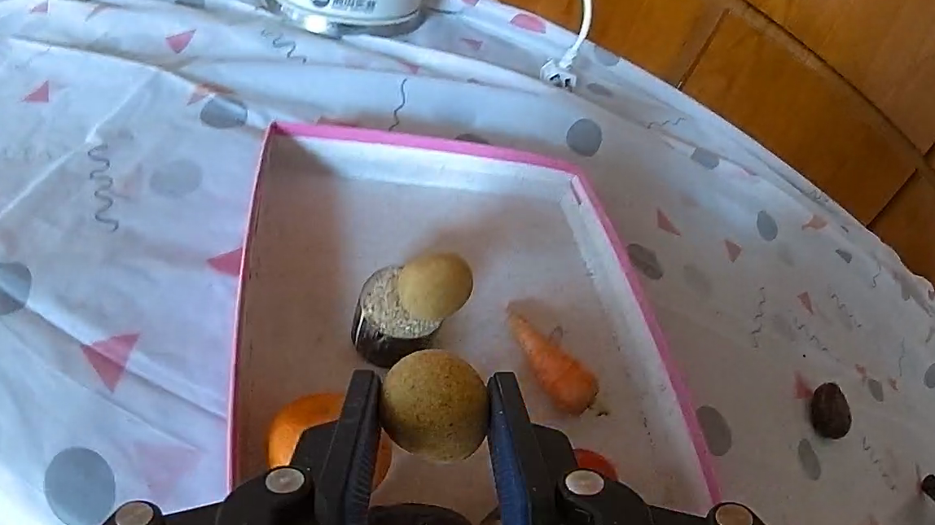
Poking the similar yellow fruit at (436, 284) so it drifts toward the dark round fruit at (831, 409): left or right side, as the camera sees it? Left.
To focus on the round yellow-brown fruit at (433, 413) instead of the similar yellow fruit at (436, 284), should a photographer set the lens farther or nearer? Nearer.
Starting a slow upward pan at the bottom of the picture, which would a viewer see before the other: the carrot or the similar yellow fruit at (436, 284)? The carrot.
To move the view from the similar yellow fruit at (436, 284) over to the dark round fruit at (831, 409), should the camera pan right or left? Right.
